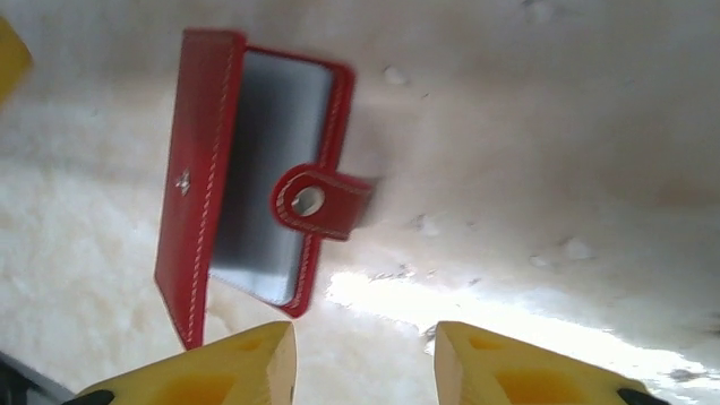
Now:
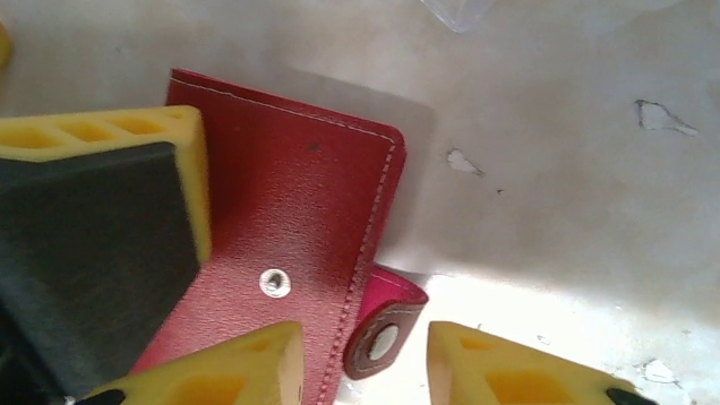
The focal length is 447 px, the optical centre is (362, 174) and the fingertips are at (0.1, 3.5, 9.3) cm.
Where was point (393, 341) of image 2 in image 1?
[322, 201]
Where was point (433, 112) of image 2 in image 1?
[370, 39]
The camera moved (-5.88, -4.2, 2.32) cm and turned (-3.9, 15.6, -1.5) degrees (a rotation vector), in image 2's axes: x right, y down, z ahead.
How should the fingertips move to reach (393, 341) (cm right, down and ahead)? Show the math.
Same point in image 1: (322, 201)
Lens distortion: small
Corrected for the turn = (322, 201) rotated by (3.9, -15.6, 1.5) degrees = (193, 168)
Parallax in x = 193 - 393 = -200 px
Pixels from centre = 193 - 362 = -169 px
Depth = (focal length * move right - pixels from centre * move ahead) / parallax = (447 * (-5.88) - (-169) * 2.32) / (-200) = (-2628.36 - (-392.08)) / (-200) = -2236.28 / (-200) = 11.2 cm
Right of the camera = (x - centre x) * depth / focal length = (393 - 362) * 11.2 / 447 = 0.8 cm
Down from the camera = (y - centre y) * depth / focal length = (341 - 174) * 11.2 / 447 = 4.2 cm
Offset = (right, down, depth) - fingertips = (0.8, 4.2, 11.2) - (0.1, 3.5, 9.3) = (0.7, 0.7, 1.9) cm
Between the fingers? maybe
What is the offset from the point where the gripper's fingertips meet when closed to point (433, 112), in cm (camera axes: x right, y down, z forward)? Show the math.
Same point in image 1: (370, 39)
Lens distortion: small
Corrected for the turn = (370, 39) rotated by (3.9, -15.6, 1.5) degrees = (249, -2)
Parallax in x = 249 - 433 = -184 px
Pixels from centre = 249 - 362 = -113 px
Depth = (focal length * move right - pixels from centre * move ahead) / parallax = (447 * (-5.88) - (-113) * 2.32) / (-184) = (-2628.36 - (-262.16)) / (-184) = -2366.2 / (-184) = 12.9 cm
Right of the camera = (x - centre x) * depth / focal length = (433 - 362) * 12.9 / 447 = 2.0 cm
Down from the camera = (y - centre y) * depth / focal length = (112 - 174) * 12.9 / 447 = -1.8 cm
Offset = (right, down, depth) - fingertips = (2.0, -1.8, 12.9) - (0.1, 3.5, 9.3) = (1.9, -5.3, 3.6) cm
Between the fingers? no
